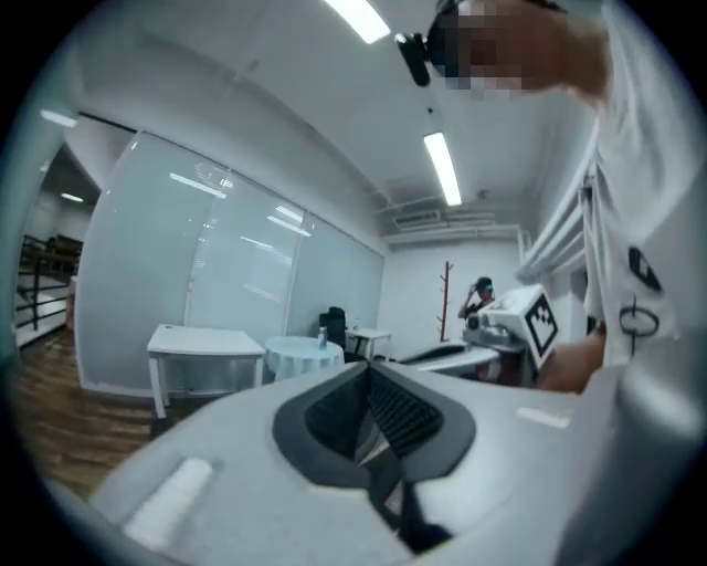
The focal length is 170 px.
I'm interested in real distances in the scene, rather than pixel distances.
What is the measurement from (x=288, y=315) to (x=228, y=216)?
1554 millimetres

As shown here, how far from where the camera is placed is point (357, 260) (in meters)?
3.535

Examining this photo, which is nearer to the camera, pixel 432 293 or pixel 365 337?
pixel 365 337

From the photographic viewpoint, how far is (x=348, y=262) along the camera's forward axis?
3.311 meters

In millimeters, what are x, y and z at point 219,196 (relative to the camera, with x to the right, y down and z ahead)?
(-1612, -1010, 1501)

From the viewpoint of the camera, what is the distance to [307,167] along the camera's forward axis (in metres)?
2.407

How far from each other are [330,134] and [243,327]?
3097 millimetres

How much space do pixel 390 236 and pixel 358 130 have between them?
2461 mm

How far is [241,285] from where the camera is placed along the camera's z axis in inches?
71.36

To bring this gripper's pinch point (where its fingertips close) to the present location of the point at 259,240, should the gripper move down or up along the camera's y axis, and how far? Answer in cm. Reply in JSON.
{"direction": "up", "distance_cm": 59.6}

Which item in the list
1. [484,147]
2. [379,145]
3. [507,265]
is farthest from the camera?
[507,265]

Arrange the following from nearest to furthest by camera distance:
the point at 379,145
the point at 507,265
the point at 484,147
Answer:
the point at 484,147 → the point at 379,145 → the point at 507,265

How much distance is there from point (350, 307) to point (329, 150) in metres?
3.098

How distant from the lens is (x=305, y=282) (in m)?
2.533

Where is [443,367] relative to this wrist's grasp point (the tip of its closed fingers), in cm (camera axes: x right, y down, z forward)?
(6.9, 2.3, 1.9)

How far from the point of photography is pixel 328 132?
6.781ft

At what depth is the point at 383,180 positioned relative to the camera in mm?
3028

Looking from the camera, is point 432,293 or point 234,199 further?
point 432,293

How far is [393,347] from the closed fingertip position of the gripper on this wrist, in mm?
4135

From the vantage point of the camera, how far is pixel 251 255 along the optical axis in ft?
6.203

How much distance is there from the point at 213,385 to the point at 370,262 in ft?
11.773

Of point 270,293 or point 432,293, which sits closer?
point 270,293

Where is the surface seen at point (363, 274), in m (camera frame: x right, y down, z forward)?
(0.165, -0.166, 3.726)

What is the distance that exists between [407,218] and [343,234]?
1.523 meters

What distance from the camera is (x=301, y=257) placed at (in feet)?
8.057

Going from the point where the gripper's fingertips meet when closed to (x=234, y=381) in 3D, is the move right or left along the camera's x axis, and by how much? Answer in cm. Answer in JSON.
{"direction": "left", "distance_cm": 141.1}

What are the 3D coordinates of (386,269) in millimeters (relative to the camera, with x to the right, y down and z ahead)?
(785, -345, 4390)
